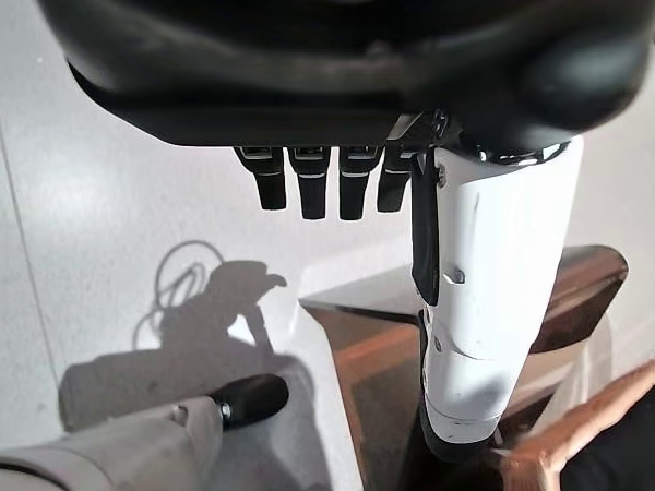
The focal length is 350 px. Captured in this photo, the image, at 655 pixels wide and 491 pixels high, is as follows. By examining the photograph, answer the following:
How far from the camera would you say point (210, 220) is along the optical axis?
0.603m

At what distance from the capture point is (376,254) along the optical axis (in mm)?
675

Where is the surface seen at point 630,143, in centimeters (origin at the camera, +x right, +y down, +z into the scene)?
(92.6, -31.2, 104.8)

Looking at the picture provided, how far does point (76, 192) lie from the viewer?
0.555m

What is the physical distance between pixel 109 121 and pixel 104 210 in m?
0.160

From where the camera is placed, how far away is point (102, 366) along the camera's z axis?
50.3cm

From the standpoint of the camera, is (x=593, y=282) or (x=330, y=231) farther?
(x=330, y=231)

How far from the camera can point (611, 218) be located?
93.1 centimetres

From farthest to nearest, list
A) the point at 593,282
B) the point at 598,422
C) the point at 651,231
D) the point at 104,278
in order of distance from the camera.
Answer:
the point at 651,231 → the point at 104,278 → the point at 593,282 → the point at 598,422

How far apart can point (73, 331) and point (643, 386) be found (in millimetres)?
648

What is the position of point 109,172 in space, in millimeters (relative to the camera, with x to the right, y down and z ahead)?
(-352, -117, 577)

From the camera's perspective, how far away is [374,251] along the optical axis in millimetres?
678

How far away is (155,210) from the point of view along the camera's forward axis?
0.581 metres

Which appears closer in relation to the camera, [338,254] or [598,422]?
[598,422]

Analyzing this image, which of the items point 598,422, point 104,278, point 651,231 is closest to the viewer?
point 598,422

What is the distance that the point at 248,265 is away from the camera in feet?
1.970

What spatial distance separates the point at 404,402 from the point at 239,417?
0.276 metres

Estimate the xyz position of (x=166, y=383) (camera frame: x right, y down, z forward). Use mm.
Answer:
(-233, 200, 520)

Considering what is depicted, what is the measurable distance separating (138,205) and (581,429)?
61.5 centimetres

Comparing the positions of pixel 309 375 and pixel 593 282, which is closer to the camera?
pixel 593 282

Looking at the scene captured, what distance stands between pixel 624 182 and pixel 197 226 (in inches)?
45.36

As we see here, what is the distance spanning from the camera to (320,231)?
2.155 feet

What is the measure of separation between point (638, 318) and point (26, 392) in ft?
4.027
